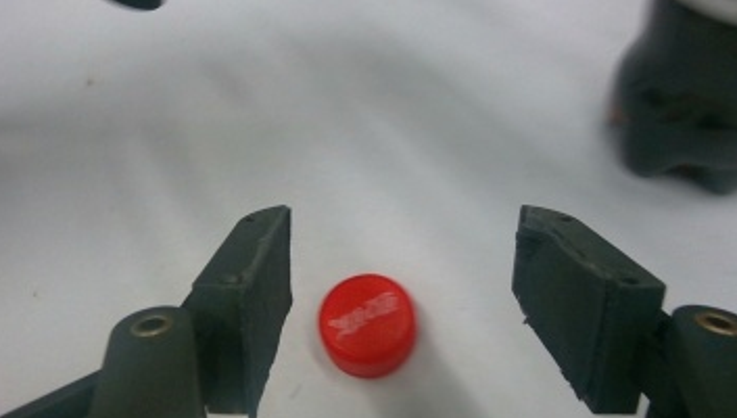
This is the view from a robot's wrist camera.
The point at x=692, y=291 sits 13.8 cm from the camera.
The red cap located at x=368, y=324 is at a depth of 13.3 cm.
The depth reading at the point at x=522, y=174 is 17.2 cm.
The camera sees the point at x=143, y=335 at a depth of 6.3 cm.
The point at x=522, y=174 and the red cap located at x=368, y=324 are 8.5 cm apart.
